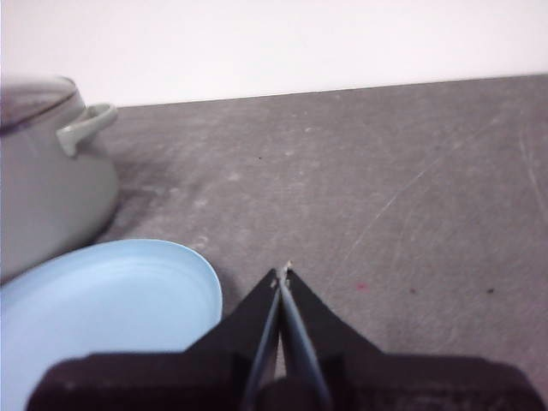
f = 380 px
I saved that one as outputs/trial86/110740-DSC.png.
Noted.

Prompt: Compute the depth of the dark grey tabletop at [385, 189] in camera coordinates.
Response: about 40.7 cm

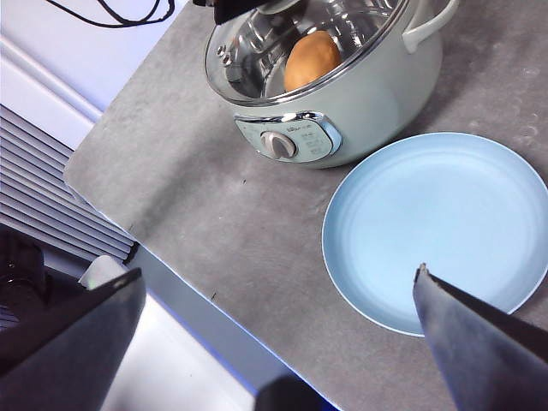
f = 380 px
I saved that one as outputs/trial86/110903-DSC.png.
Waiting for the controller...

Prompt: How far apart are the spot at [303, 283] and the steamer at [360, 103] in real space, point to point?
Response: about 19.5 cm

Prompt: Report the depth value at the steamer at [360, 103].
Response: about 36.4 cm

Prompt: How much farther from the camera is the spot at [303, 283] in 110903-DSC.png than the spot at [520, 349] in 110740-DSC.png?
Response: 18.0 cm

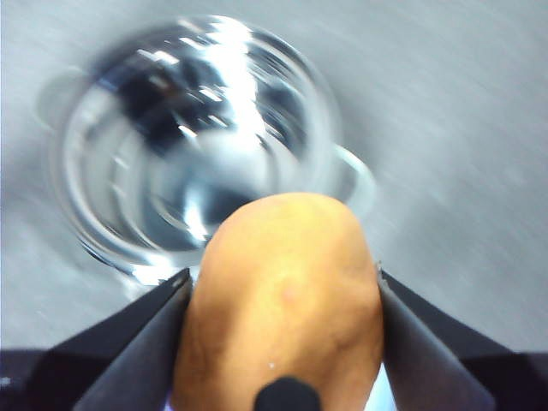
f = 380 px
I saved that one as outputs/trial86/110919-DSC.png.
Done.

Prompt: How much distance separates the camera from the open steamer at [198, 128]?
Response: about 44.2 cm

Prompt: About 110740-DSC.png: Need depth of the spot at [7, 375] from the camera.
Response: about 26.5 cm

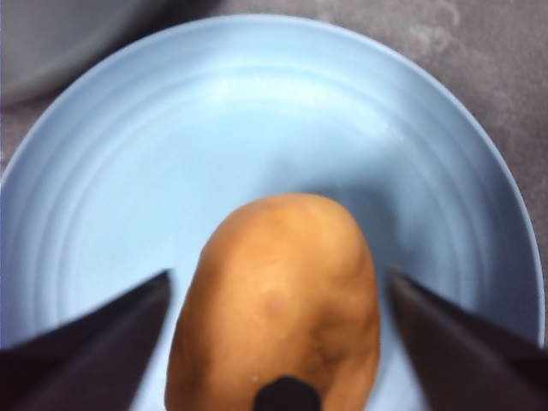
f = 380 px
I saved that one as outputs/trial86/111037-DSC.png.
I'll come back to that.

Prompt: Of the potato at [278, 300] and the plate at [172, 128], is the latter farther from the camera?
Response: yes

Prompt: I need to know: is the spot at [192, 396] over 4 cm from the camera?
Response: yes

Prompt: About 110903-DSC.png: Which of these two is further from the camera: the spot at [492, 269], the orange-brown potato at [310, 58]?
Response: the orange-brown potato at [310, 58]

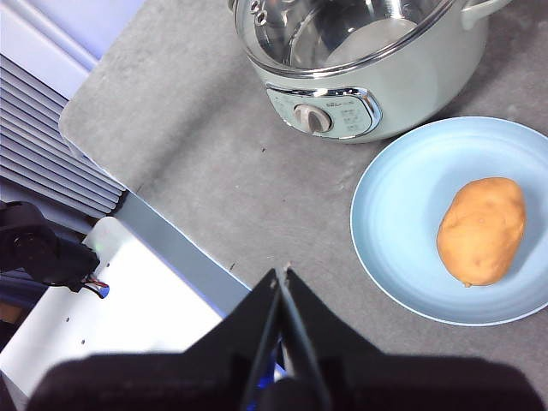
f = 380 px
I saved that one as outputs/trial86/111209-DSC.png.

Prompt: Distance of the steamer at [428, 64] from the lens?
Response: about 33.9 cm

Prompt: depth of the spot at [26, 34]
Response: about 120.9 cm

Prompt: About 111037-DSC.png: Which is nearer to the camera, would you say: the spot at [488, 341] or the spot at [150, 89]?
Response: the spot at [488, 341]

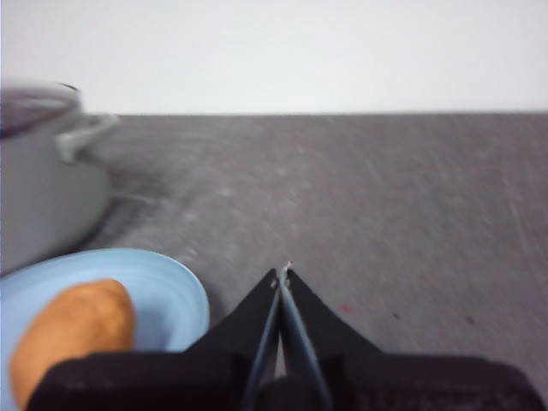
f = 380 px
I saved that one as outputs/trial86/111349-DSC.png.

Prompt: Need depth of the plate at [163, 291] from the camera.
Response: about 32.5 cm

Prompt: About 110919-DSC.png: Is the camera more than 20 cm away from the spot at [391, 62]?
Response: yes

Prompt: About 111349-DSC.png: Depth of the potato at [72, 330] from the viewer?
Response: about 22.1 cm

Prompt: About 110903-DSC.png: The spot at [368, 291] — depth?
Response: about 37.1 cm

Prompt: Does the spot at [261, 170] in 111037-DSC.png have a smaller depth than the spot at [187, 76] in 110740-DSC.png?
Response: yes

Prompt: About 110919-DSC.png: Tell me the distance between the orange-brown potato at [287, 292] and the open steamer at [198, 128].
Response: about 38.3 cm

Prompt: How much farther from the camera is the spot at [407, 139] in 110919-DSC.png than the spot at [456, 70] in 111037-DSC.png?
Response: 29.5 cm

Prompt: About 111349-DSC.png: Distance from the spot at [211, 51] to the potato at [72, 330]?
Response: about 62.8 cm

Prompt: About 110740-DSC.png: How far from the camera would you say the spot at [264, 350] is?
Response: about 9.1 cm

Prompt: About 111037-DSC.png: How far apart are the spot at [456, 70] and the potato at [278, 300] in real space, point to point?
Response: about 12.5 cm

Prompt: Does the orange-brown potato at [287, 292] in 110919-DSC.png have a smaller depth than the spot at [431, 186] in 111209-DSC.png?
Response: yes

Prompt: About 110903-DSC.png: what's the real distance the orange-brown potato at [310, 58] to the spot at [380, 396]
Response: about 33.4 cm

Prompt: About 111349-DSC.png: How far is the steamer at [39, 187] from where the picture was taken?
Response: about 32.4 cm

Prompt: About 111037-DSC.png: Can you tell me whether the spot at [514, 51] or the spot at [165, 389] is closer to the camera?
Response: the spot at [165, 389]

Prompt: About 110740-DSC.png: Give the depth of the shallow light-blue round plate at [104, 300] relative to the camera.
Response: about 31.8 cm

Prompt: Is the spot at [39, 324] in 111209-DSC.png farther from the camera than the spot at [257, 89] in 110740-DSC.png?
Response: no

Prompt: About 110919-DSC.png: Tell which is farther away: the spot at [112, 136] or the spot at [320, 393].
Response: the spot at [112, 136]

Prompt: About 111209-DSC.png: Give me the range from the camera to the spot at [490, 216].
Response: about 30.9 cm

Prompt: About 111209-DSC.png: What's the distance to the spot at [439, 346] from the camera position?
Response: about 34.3 cm

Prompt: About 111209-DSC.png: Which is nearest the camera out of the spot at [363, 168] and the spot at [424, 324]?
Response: the spot at [424, 324]

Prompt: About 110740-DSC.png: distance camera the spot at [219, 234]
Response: about 38.2 cm

